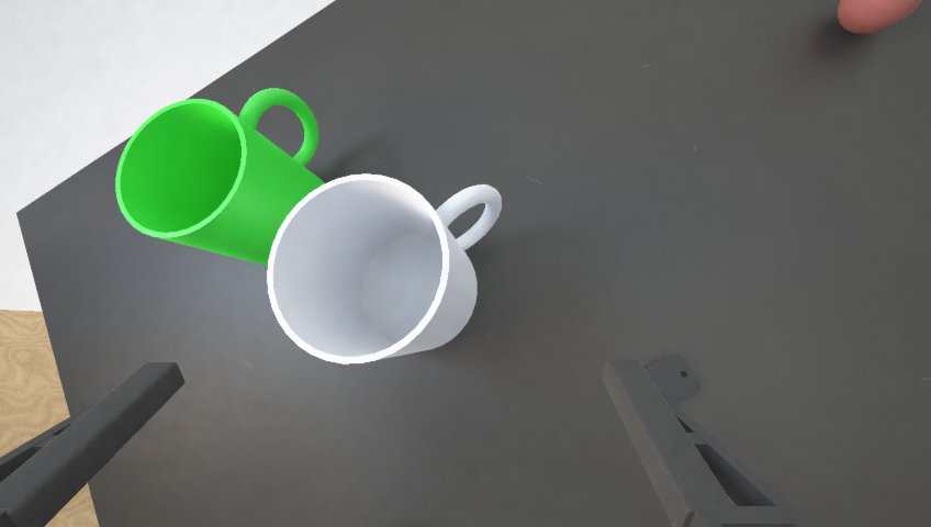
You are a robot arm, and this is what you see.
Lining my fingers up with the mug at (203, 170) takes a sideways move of 6.8 in left.
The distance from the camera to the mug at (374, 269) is 10.8 in.
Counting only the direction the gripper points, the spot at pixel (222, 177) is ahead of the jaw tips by 8.1 in.
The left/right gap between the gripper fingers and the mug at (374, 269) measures 2.0 in left.
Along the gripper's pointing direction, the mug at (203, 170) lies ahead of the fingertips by 7.6 in.
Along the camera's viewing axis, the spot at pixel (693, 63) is 10.6 in out.
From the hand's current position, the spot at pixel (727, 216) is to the right.
